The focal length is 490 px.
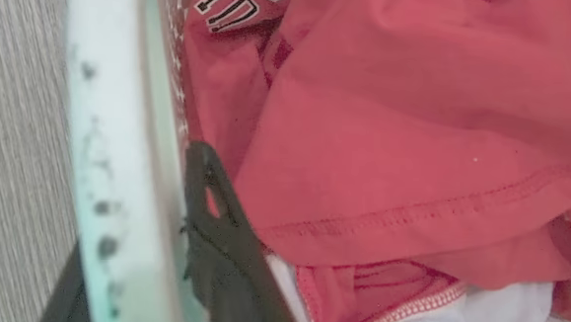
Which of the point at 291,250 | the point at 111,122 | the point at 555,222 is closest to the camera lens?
the point at 111,122

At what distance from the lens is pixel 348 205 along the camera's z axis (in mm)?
176

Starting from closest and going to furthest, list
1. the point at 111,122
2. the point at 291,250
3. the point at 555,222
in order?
1. the point at 111,122
2. the point at 291,250
3. the point at 555,222

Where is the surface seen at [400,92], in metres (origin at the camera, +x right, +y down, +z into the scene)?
(0.038, -0.024, 0.171)

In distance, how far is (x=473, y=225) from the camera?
18.1 cm

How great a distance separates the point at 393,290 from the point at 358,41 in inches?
3.63

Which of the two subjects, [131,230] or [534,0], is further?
[534,0]

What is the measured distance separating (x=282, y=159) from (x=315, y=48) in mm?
40

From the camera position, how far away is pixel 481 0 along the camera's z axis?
0.197 meters

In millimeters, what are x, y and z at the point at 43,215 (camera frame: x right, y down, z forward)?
(-118, 28, 223)

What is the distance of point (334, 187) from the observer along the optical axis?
0.175 m

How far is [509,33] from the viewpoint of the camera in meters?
0.186

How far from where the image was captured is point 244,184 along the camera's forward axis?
6.77 inches

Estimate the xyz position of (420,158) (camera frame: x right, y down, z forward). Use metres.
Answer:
(0.045, -0.002, 0.179)

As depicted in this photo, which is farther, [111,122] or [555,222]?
[555,222]

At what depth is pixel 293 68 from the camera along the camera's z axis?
0.171m

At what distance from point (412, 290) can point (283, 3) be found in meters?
0.117

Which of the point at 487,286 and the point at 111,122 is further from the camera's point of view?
the point at 487,286

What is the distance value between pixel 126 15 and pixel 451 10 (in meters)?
0.130

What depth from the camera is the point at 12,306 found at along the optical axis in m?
0.225

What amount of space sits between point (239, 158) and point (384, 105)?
0.179ft

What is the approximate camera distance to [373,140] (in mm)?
175

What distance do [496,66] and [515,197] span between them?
4.7 cm
